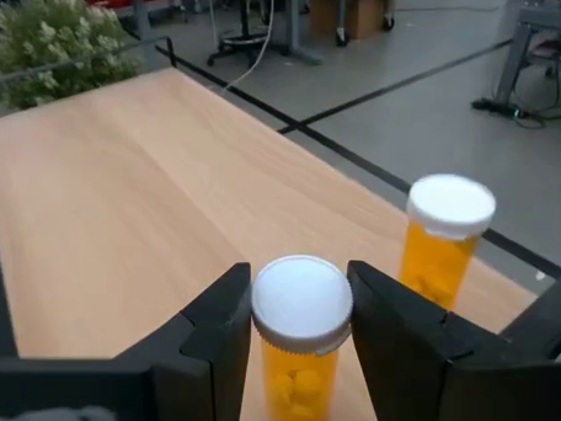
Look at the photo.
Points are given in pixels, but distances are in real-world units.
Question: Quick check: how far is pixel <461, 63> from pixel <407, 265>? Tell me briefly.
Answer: Straight-line distance, pixel <461, 63> to pixel <407, 265>: 3.11 m.

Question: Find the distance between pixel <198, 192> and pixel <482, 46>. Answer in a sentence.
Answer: Pixel <482, 46> lies at a distance from pixel <198, 192> of about 3.44 m.

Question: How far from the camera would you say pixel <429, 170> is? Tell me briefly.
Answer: Looking through the camera, pixel <429, 170> is about 1.90 m away.

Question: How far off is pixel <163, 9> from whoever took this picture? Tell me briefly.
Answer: In camera coordinates, pixel <163, 9> has a depth of 3.61 m.

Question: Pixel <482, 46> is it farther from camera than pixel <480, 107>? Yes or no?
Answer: Yes.

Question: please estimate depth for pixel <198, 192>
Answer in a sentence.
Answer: From where the picture was taken, pixel <198, 192> is about 0.24 m away.

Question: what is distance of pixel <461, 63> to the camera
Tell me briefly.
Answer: The depth of pixel <461, 63> is 2.82 m.

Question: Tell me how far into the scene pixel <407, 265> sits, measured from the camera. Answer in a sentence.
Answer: Relative to the camera, pixel <407, 265> sits at a depth of 0.15 m.

